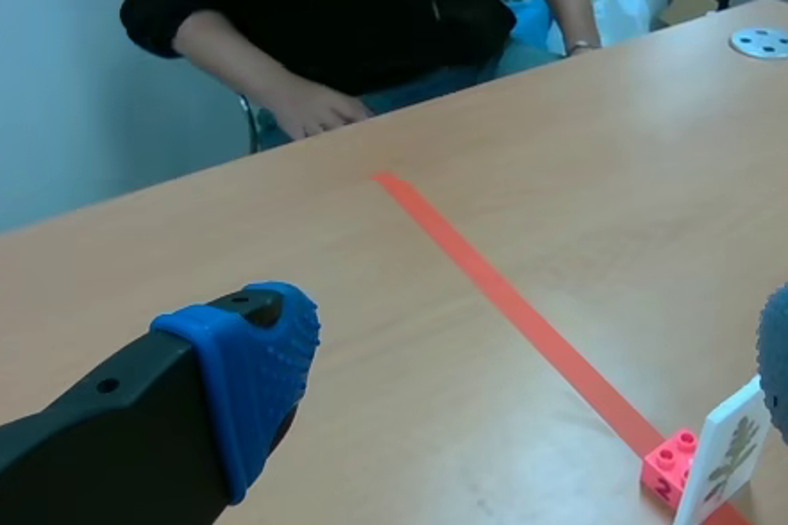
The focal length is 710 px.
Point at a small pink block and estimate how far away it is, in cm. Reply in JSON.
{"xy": [669, 465], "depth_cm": 35.2}
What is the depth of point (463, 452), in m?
0.386
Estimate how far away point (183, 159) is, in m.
1.062
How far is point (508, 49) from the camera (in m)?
1.116
